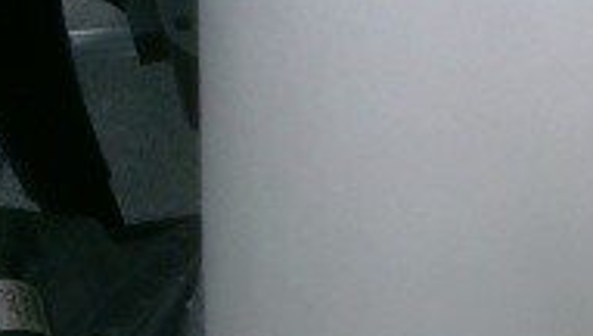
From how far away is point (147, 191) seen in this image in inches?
44.77

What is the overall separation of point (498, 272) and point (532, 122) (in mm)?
13

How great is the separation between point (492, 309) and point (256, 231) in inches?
0.90

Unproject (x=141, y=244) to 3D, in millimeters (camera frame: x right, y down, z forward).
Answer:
(-90, 46, 422)

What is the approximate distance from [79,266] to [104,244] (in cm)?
2.1

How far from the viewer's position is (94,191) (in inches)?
19.42

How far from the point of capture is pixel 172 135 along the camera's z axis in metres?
1.204

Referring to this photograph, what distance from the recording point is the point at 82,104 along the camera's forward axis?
46.0 centimetres

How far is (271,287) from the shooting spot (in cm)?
6.3

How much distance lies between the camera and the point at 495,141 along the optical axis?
0.054m

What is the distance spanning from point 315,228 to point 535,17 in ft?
0.084

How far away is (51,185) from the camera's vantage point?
481mm

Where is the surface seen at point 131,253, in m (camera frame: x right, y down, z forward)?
(-0.092, 0.049, 0.406)

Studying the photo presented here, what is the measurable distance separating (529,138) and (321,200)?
1.9 centimetres

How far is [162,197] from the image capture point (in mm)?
1120

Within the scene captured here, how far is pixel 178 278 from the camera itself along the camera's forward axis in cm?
8.2

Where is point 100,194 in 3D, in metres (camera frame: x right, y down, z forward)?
(-0.132, 0.019, 0.500)
